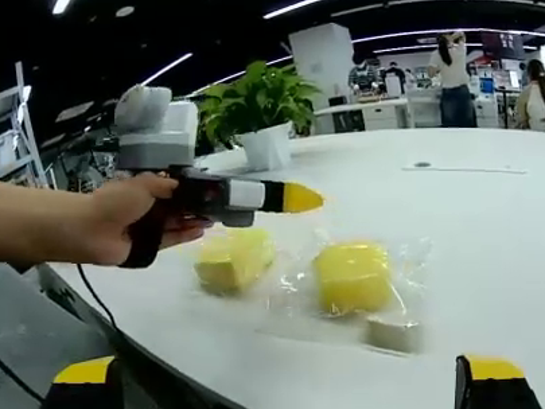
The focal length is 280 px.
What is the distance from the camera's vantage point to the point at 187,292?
0.342 meters

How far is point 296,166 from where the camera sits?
819mm

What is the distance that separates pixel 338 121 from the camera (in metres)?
3.799

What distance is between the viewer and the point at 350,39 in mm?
5242

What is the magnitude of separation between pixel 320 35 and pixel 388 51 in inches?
60.01

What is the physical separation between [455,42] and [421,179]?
2.371 meters

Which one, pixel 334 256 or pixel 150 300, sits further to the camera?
pixel 150 300

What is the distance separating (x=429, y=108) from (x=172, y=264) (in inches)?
125.37

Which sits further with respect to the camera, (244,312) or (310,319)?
(244,312)

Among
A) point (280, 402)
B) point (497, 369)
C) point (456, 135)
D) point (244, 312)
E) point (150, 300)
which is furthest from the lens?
point (456, 135)

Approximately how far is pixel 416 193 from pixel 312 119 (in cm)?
50.3

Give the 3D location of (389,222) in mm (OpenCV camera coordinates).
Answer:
(167, 23, 380)

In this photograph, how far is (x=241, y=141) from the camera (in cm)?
82.2

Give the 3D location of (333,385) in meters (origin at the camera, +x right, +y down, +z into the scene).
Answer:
(0.043, 0.132, 0.173)

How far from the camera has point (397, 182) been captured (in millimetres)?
519

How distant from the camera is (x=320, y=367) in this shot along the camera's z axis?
0.630ft

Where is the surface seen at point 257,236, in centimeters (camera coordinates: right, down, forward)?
(-1.8, 3.9, 34.7)

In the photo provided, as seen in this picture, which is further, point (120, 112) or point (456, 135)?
point (456, 135)

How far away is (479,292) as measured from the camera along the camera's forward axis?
0.206 meters

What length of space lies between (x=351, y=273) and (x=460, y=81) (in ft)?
8.768

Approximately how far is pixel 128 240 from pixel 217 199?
0.260 feet

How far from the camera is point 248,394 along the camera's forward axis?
0.601ft

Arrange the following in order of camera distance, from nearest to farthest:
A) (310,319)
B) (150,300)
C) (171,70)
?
1. (310,319)
2. (150,300)
3. (171,70)
